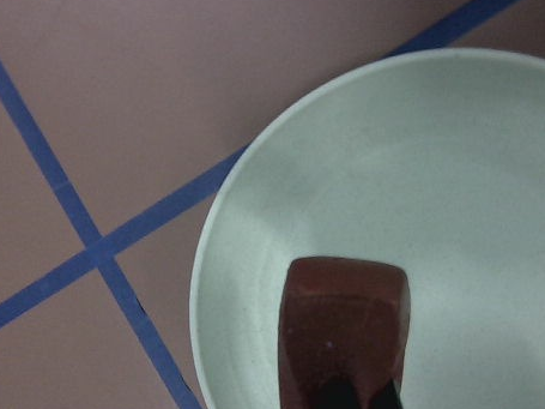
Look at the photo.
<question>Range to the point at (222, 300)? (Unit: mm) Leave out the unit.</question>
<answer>226</answer>
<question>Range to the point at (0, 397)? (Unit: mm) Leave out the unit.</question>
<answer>276</answer>
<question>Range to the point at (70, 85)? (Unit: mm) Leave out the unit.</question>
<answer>253</answer>
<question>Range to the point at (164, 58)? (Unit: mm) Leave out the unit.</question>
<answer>242</answer>
